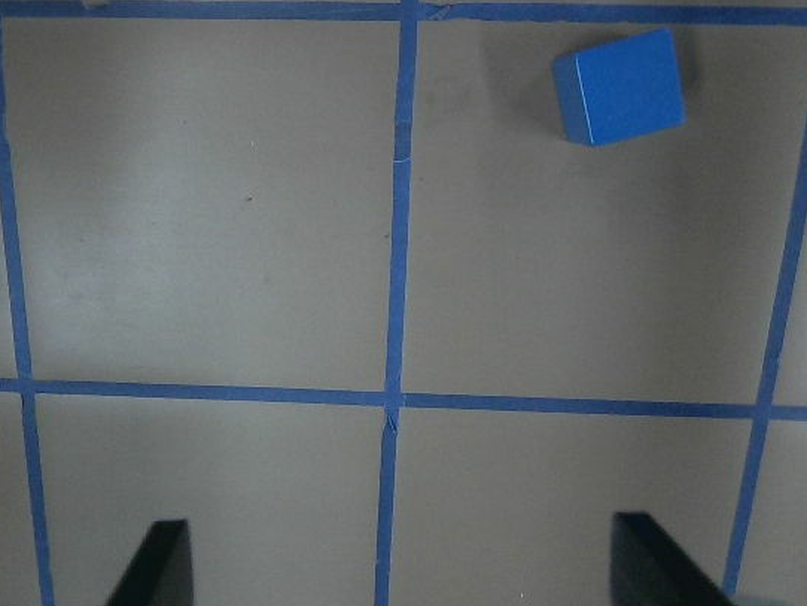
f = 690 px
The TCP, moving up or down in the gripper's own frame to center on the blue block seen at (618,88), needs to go 13 centimetres up.
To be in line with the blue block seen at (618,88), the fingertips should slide 13 centimetres to the right.
